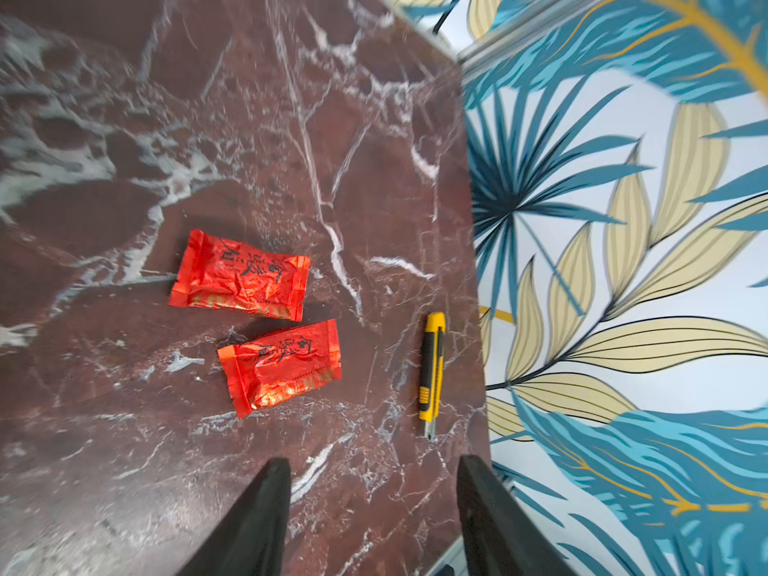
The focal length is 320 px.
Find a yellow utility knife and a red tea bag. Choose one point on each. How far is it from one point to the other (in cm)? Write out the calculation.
Yellow utility knife: pixel (436, 327), depth ≈ 44.0 cm
Red tea bag: pixel (231, 274), depth ≈ 24.2 cm
Gap across the image ≈ 20.2 cm
Depth gap = 44.0 − 24.2 = 19.8 cm
Straight-line distance = √(gap across the image² + depth gap²) = √(20.2² + 19.8²) = 28.3 cm
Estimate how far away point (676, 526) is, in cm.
43.6
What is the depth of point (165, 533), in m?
0.229
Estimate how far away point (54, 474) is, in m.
0.192
